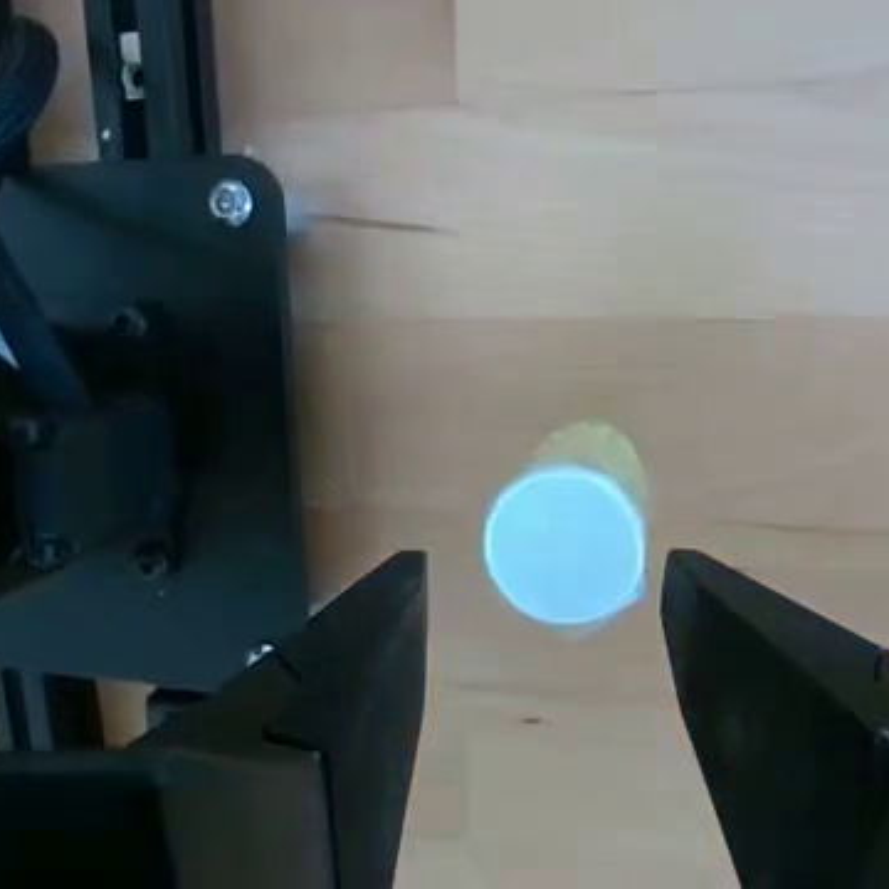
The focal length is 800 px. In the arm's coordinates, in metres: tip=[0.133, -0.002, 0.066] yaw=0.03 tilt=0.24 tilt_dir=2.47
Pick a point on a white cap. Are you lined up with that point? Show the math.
White cap: at (569, 544)
Where the gripper would land: (554, 543)
Gap right in the picture ≈ 0.002 m
Gap up in the picture ≈ 0.000 m
Picture right, in the arm's axes = (cos(yaw), sin(yaw)) = (cos(0.03), sin(0.03)) = (1.000, 0.030)
Picture up, in the arm's axes = (-sin(yaw), cos(yaw)) = (-0.030, 1.000)
Move = gap right × picture right + gap up × picture up = 0.002 × (1.000, 0.030) + 0.000 × (-0.030, 1.000) = (0.002, 0.000) m
Target = tip + move = (0.133, -0.002) + (0.002, 0.000) = (0.135, -0.002) m
Distance to move = √(0.002² + 0.000²) = 0.002 m
Lined up (within 0.02 m)? 0.002 < 0.02, so yes
